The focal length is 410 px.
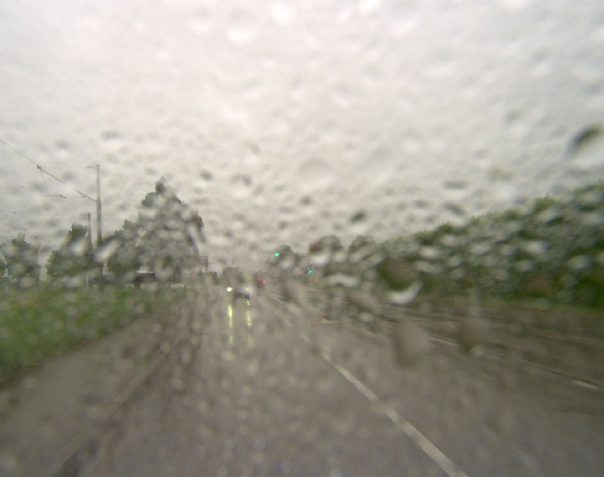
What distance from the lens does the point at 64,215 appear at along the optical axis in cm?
3257

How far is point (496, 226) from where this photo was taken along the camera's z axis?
1890cm

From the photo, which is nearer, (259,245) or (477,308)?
(477,308)

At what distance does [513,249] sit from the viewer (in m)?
17.5

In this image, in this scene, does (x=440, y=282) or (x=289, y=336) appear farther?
(x=440, y=282)

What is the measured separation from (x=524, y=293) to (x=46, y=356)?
54.4ft

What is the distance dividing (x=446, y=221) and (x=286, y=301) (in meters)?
10.3

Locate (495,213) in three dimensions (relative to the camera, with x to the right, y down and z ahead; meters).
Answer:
(8.47, -1.01, 19.99)

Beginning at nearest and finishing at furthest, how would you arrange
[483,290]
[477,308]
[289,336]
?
[289,336]
[477,308]
[483,290]

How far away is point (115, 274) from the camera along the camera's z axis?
4980 centimetres

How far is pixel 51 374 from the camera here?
6200 mm

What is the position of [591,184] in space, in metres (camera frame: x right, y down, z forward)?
(9.02, -1.61, 14.61)

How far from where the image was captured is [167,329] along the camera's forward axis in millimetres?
12037

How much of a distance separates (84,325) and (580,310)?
48.5ft

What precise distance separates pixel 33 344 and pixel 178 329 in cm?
551

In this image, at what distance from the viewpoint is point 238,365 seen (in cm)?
742

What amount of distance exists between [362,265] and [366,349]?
2780cm

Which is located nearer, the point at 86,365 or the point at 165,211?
the point at 86,365

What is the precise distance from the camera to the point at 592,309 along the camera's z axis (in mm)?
13682

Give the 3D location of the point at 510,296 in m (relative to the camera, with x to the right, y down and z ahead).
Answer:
(8.27, 2.43, 17.79)

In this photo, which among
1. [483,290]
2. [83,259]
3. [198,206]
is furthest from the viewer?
[83,259]

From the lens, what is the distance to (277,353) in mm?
8700

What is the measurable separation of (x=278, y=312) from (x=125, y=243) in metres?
37.7
